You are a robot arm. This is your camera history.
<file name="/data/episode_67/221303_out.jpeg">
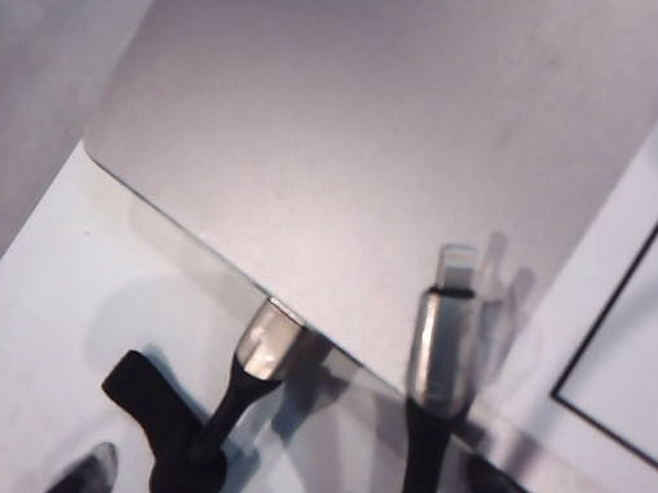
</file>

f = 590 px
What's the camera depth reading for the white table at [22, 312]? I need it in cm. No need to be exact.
19
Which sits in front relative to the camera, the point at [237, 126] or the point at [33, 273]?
point at [237, 126]
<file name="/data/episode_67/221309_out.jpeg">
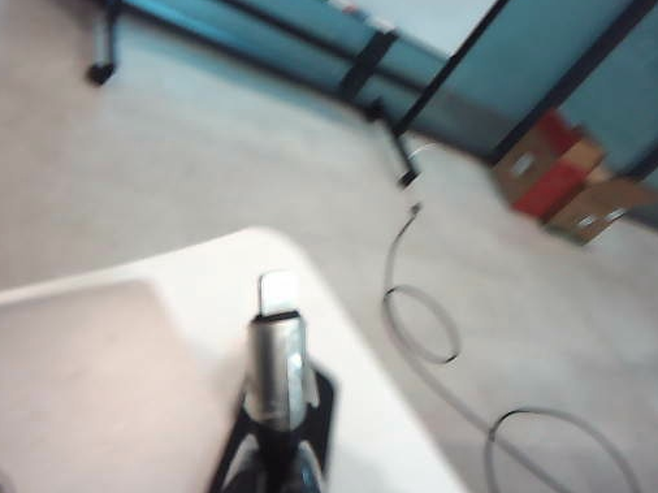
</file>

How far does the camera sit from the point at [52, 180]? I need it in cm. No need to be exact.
143
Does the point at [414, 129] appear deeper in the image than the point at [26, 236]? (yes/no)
yes
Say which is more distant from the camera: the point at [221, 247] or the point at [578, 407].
point at [578, 407]
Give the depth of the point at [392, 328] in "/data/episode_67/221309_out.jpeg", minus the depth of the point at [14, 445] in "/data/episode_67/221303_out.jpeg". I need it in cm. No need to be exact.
160
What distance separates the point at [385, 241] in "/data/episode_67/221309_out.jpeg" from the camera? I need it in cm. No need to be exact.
210
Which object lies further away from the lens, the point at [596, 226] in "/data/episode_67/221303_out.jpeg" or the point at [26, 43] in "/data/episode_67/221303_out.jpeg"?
point at [26, 43] in "/data/episode_67/221303_out.jpeg"
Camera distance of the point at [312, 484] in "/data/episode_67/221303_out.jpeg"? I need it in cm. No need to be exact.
13
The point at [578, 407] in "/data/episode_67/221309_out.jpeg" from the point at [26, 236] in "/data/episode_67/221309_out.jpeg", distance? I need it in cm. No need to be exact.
181
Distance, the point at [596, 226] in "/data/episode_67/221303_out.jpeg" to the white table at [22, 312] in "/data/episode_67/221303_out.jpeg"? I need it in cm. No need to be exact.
18
